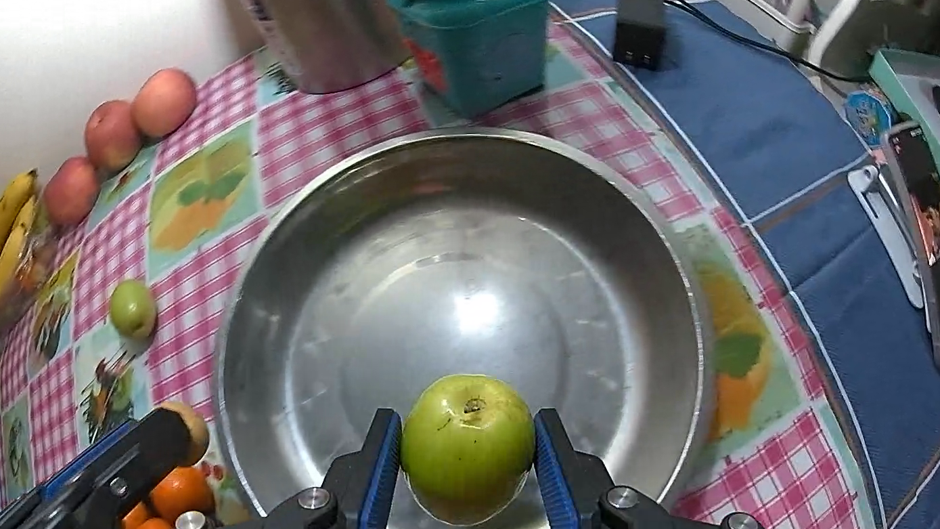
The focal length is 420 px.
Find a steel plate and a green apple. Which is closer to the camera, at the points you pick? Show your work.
Steel plate: at (499, 253), depth ≈ 21.4 cm
Green apple: at (470, 436), depth ≈ 10.1 cm
Comparison: 10.1 < 21.4
Answer: green apple
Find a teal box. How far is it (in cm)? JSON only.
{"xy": [477, 39], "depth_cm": 18.9}
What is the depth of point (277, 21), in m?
0.218
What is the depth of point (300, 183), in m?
0.254
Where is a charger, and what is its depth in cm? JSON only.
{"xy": [639, 15], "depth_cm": 21.8}
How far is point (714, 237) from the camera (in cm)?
19.8
